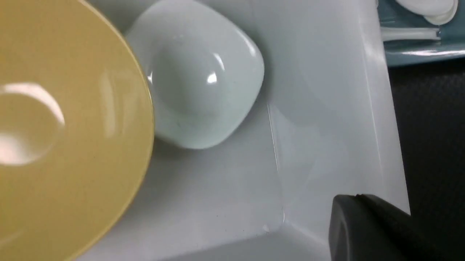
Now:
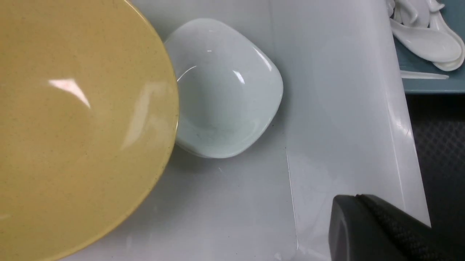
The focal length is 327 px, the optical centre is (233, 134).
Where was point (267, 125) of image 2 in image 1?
[249, 108]
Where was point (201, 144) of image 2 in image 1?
[183, 135]
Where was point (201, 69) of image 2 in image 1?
[174, 52]
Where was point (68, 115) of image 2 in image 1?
[36, 122]
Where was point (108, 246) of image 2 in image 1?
[101, 246]
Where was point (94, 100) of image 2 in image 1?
[60, 104]
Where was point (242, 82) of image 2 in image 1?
[221, 63]
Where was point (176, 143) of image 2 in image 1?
[156, 136]
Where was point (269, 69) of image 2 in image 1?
[248, 45]
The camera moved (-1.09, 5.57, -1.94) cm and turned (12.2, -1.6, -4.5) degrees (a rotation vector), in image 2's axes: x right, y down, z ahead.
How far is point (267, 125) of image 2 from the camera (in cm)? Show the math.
In image 1: (249, 108)
Lens distortion: small
Corrected for the turn = (249, 108) rotated by (-12.2, 1.6, 4.5) degrees = (258, 180)
Parallax in y = 180 - 125 = 55 px
Pixels from centre = 180 - 134 = 46 px
Depth = (focal length * move down - pixels from centre * move ahead) / parallax = (327 * 5.57 - 46 * (-1.94)) / 55 = (1821.39 - (-89.24)) / 55 = 1910.63 / 55 = 34.7 cm
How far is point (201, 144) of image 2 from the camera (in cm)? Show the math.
In image 1: (183, 135)
Lens distortion: small
Corrected for the turn = (183, 135) rotated by (-12.2, 1.6, 4.5) degrees = (189, 202)
Parallax in y = 202 - 144 = 58 px
Pixels from centre = 202 - 134 = 68 px
Depth = (focal length * move down - pixels from centre * move ahead) / parallax = (327 * 5.57 - 68 * (-1.94)) / 58 = (1821.39 - (-131.92)) / 58 = 1953.31 / 58 = 33.7 cm
